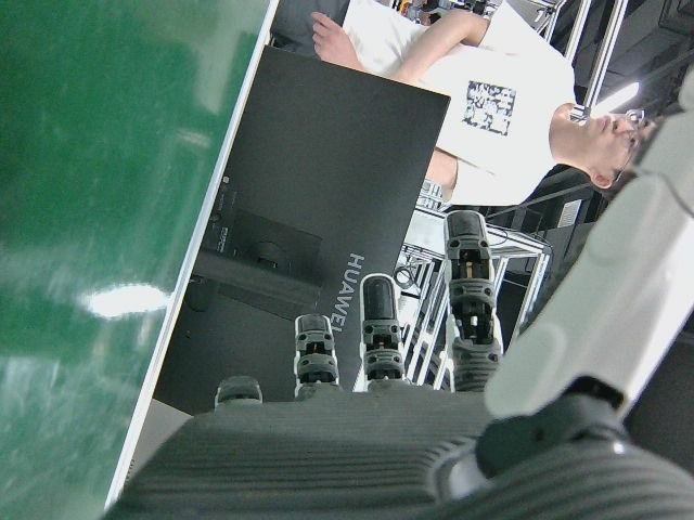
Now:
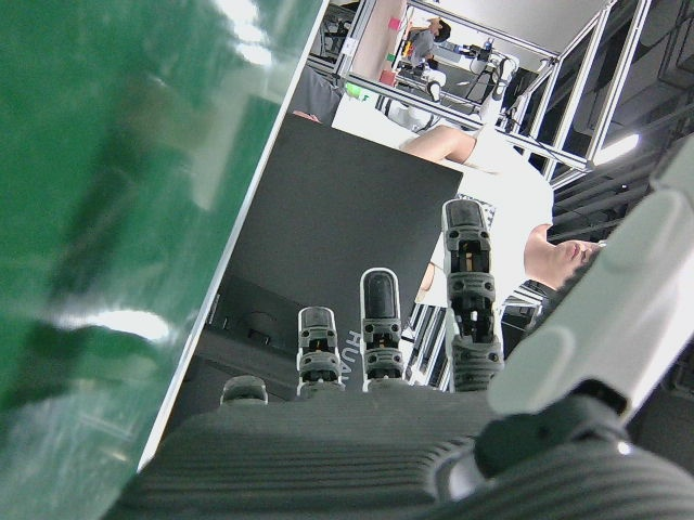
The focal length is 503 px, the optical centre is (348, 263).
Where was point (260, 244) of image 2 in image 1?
[263, 177]
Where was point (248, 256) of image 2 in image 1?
[252, 189]
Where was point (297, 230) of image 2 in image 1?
[297, 161]
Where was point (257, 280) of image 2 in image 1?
[262, 211]
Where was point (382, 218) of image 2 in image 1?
[376, 144]
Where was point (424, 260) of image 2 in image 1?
[417, 182]
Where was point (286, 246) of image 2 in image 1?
[287, 177]
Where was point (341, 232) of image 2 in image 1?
[338, 160]
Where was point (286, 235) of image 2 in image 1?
[287, 167]
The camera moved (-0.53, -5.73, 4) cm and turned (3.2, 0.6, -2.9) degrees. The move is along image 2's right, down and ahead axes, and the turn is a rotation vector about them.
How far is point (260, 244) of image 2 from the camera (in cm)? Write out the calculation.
Same point in image 1: (263, 177)
Lens distortion: small
With the camera's turn undone = (263, 177) rotated by (-3.2, -0.6, 2.9) degrees = (262, 201)
Disparity in y = 201 - 244 = -43 px
Pixels from centre = 201 - 263 = -62 px
Depth = (focal length * move down - pixels from centre * move ahead) / disparity = (503 * (-5.73) - (-62) * 4) / (-43) = (-2882.19 - (-248)) / (-43) = -2634.19 / (-43) = 61.3 cm
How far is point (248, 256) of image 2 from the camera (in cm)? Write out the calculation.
Same point in image 1: (252, 189)
Lens distortion: small
With the camera's turn undone = (252, 189) rotated by (-3.2, -0.6, 2.9) degrees = (250, 213)
Disparity in y = 213 - 256 = -43 px
Pixels from centre = 213 - 263 = -50 px
Depth = (focal length * move down - pixels from centre * move ahead) / disparity = (503 * (-5.73) - (-50) * 4) / (-43) = (-2882.19 - (-200)) / (-43) = -2682.19 / (-43) = 62.4 cm
